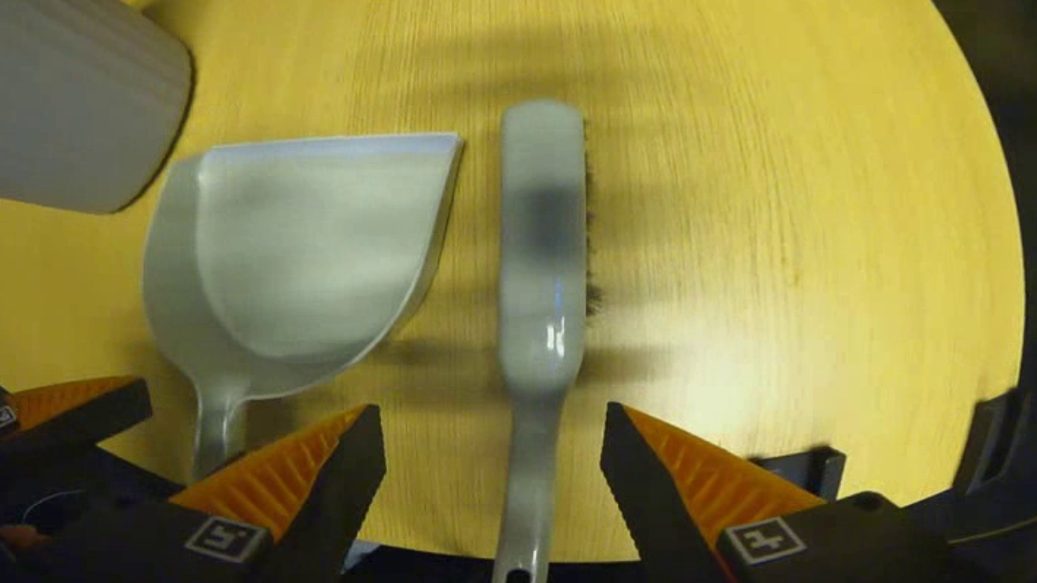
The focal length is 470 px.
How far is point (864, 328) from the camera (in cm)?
18.7
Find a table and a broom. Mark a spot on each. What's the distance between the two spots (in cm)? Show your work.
Table: pixel (791, 145), depth ~ 21.0 cm
Broom: pixel (544, 249), depth ~ 19.1 cm
Offset across the image ~ 15.5 cm
Depth offset = 21.0 - 19.1 = 1.9 cm
Total distance = sqrt(offset across the image**2 + depth offset**2) = sqrt(15.5**2 + 1.9**2) = 15.6 cm
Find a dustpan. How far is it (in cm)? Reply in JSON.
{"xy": [295, 257], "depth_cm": 25.1}
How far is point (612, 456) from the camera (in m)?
0.132
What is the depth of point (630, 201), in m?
0.224
